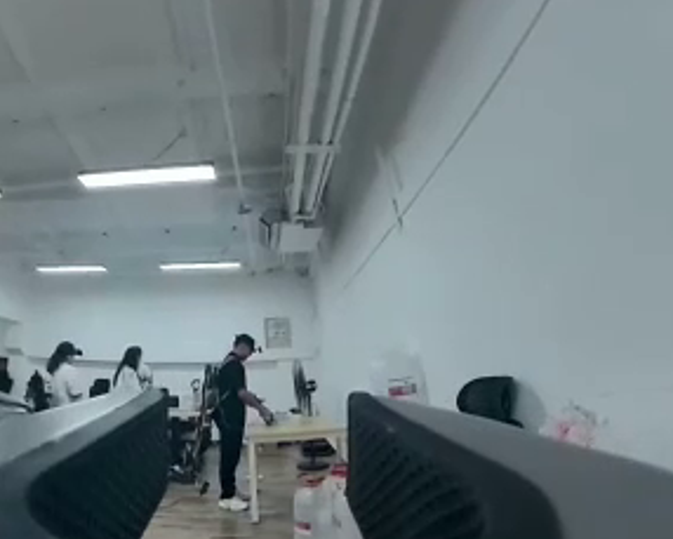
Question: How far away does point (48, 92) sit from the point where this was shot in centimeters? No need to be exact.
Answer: 213cm

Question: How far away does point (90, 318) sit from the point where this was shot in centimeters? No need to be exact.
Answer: 458cm

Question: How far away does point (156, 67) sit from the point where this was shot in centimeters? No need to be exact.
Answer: 228cm

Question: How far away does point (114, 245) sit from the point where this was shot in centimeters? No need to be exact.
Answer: 469cm

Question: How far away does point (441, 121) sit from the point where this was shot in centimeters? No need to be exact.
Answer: 161cm

